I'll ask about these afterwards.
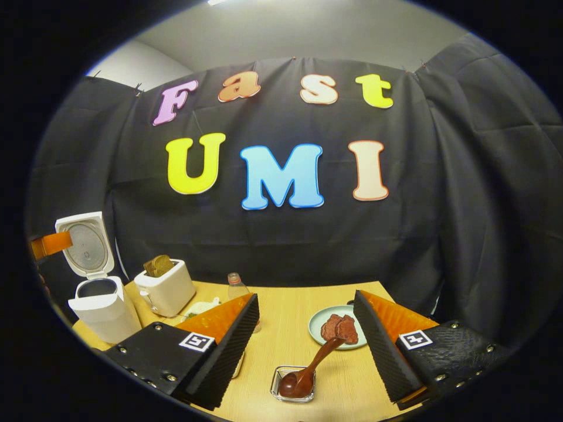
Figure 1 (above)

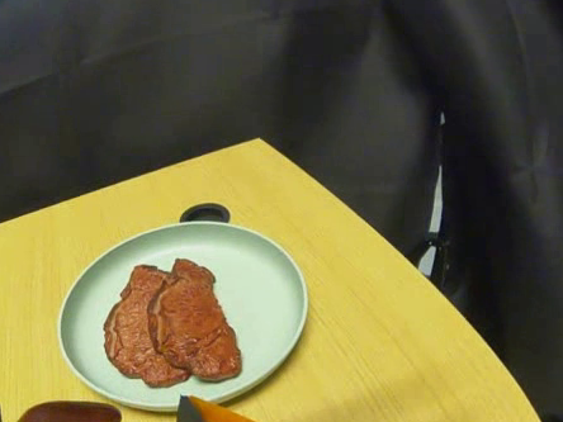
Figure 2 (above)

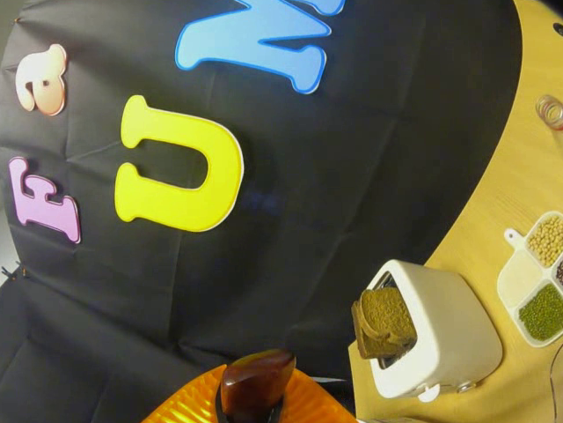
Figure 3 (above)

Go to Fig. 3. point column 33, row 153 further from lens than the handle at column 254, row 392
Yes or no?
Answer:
yes
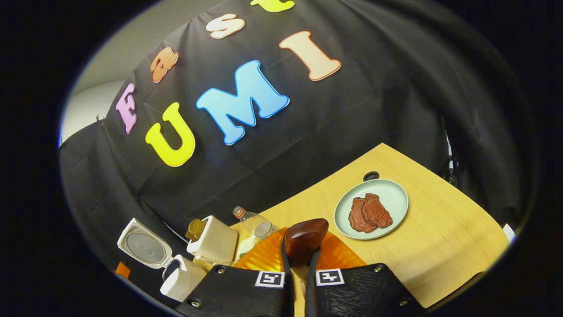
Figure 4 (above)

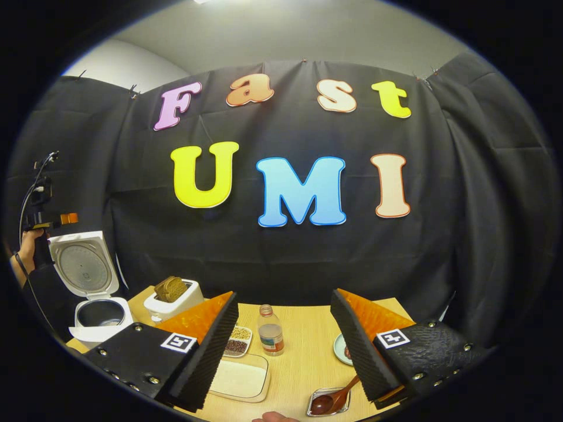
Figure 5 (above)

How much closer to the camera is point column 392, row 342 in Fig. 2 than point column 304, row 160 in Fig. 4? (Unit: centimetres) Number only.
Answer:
40.4
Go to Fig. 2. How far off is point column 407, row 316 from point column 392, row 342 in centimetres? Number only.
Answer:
3.1
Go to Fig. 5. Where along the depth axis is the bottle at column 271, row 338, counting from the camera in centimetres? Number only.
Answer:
34.8
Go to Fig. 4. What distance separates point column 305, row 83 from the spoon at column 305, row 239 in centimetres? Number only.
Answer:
64.4
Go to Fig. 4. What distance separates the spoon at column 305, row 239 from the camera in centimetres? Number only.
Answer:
8.9
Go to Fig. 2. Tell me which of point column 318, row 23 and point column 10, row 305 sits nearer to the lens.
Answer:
point column 10, row 305
